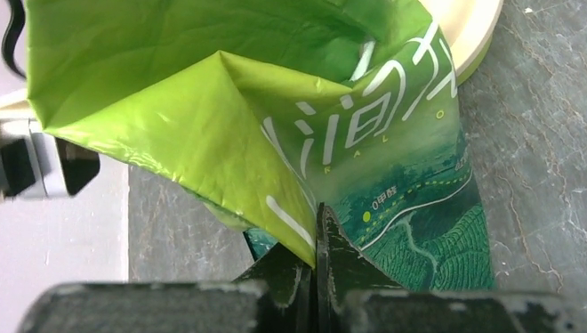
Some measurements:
> Check: pixel [40, 243] nearer than 90 centimeters to camera?
yes
> Tell which is farther away: pixel [570, 75] or the bag at [232, 85].
pixel [570, 75]
> In this picture, how far from the camera is pixel [200, 86]? A rough figure will do.
9 centimeters
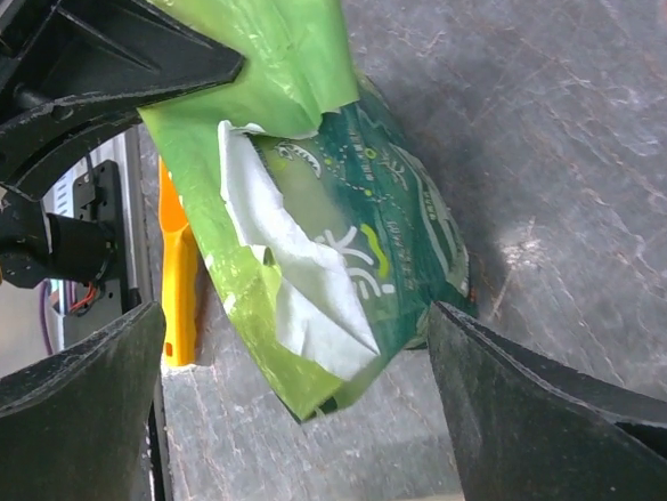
> Check: the bag at [322, 196] nearer than 10 centimeters to camera?
no
> Tell which is farther away: pixel [388, 15] or pixel [526, 470].
pixel [388, 15]
> In this picture, how far from the camera is pixel [415, 167]? A rough figure will do.
26 centimeters
